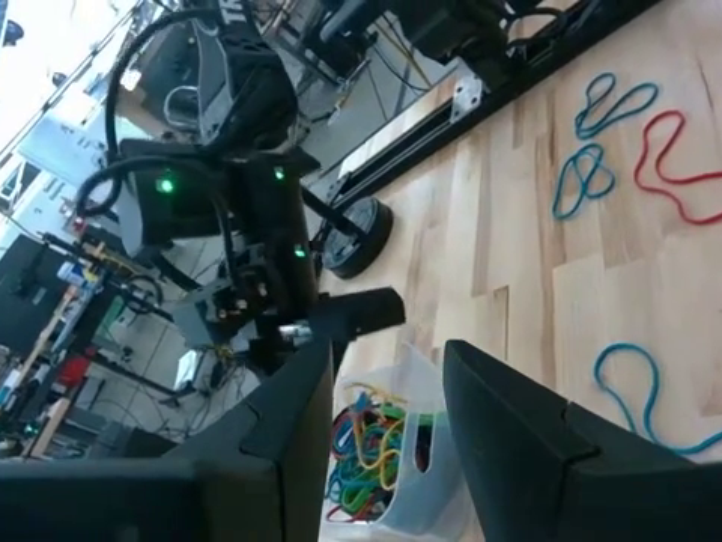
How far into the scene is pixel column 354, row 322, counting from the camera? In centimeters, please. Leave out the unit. 29.8
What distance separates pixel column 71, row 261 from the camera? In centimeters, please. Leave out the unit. 298.7
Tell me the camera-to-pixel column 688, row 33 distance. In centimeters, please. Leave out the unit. 43.8
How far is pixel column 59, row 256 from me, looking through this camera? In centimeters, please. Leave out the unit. 297.5
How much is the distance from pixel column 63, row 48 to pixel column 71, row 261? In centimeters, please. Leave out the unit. 281.6
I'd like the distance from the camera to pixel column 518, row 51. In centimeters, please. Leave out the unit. 60.0
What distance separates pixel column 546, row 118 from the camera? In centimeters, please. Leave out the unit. 53.6
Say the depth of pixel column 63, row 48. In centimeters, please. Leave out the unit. 457.6
